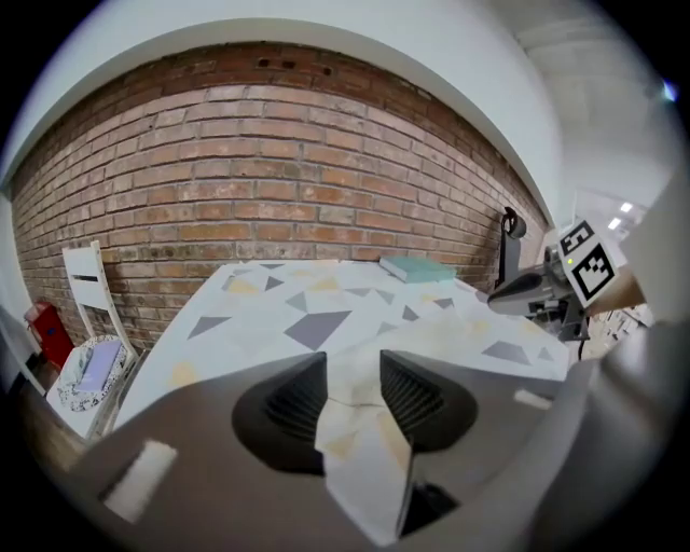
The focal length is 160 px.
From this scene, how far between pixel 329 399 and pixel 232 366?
0.390 feet

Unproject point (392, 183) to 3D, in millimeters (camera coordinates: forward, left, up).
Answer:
(496, -154, 306)

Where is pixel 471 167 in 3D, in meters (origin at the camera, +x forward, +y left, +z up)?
(0.567, -0.583, 0.501)

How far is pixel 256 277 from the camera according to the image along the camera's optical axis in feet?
1.21

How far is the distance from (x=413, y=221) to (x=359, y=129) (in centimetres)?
36.9

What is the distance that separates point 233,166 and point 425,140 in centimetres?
64.0

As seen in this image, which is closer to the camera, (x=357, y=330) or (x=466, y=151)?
(x=357, y=330)

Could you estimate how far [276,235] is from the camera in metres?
0.45

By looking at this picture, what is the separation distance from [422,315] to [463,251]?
0.66m

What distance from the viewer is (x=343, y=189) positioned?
457 mm

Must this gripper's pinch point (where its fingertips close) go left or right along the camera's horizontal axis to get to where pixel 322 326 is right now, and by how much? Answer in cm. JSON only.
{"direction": "left", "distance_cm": 4.7}

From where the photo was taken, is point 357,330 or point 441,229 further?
point 441,229

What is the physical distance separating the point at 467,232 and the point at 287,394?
37.21 inches

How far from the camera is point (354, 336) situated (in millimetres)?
232

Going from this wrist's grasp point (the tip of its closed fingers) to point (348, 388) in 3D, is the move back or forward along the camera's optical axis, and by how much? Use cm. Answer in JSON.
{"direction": "forward", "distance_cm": 4.4}

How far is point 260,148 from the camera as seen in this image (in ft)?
1.11

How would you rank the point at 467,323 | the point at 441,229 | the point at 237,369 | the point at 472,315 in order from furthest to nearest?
the point at 441,229 → the point at 472,315 → the point at 467,323 → the point at 237,369

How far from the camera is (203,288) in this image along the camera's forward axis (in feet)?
0.93

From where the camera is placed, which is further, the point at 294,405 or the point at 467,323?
the point at 467,323

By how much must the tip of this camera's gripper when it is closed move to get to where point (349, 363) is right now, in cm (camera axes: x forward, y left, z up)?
(7.6, 0.5, -5.8)

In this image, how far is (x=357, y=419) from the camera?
0.402 feet

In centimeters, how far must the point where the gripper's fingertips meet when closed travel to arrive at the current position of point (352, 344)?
11.7

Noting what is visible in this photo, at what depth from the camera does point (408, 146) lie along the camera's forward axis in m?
0.46

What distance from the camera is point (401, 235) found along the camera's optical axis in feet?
1.91

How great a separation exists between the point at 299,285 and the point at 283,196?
0.26 meters

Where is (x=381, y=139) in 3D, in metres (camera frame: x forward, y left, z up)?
(0.424, -0.107, 0.430)

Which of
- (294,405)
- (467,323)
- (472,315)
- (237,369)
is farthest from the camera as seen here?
(472,315)
